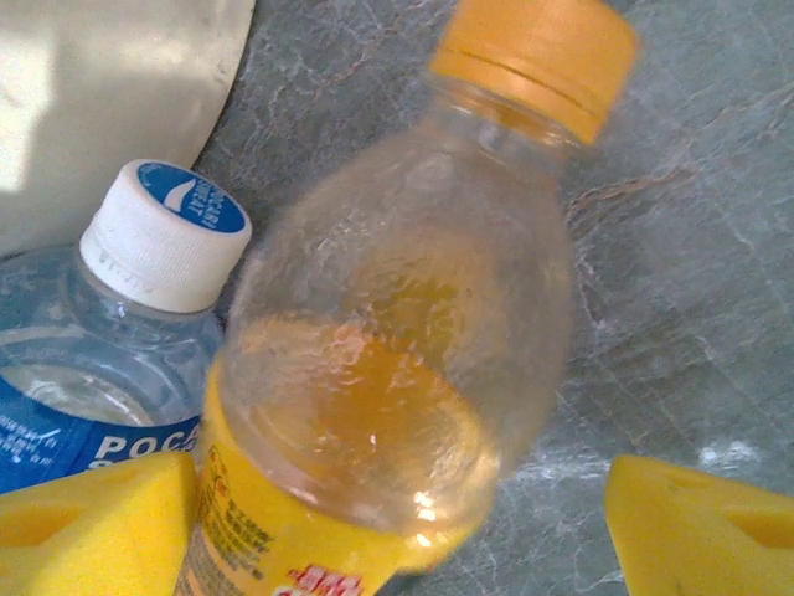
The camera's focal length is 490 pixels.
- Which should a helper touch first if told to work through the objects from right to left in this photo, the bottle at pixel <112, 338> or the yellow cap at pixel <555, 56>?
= the yellow cap
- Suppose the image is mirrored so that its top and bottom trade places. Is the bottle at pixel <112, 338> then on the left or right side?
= left
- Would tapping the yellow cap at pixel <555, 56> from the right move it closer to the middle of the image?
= yes
